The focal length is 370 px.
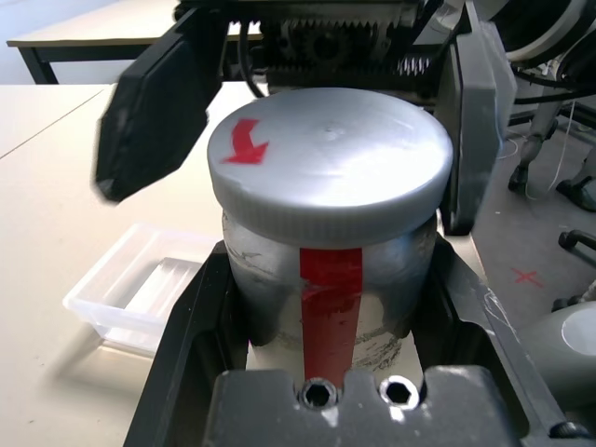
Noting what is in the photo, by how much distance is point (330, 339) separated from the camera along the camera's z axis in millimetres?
89

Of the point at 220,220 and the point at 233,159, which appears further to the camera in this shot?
the point at 220,220

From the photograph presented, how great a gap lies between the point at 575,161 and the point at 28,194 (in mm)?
2264

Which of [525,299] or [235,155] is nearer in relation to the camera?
[235,155]

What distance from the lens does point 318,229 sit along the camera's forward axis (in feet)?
0.227

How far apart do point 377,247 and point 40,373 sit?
0.877ft

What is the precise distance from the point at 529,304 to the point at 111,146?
4.518ft

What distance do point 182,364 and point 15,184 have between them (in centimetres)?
47.8

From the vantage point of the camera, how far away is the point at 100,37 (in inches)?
47.33

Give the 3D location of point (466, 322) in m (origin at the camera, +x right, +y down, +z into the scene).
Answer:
(0.036, 0.021, 0.079)

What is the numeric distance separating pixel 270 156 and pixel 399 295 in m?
0.045

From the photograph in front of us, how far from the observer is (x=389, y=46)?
0.127 m

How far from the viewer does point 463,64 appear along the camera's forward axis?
0.329 feet

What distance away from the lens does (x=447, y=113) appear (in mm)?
105

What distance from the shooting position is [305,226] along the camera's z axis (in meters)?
0.069

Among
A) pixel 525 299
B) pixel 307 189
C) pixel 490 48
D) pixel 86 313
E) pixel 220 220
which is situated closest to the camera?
pixel 307 189

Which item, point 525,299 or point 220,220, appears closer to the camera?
point 220,220

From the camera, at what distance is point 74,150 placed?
49.7cm

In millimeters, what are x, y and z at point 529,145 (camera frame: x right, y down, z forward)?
(1004, -355, 1607)

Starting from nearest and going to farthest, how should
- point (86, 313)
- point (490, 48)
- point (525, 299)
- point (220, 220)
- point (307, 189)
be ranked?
point (307, 189)
point (490, 48)
point (86, 313)
point (220, 220)
point (525, 299)

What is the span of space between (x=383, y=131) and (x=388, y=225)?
27mm

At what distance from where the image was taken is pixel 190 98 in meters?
0.118

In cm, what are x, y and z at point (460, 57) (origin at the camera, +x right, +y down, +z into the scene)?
(4.5, -4.8, 10.3)
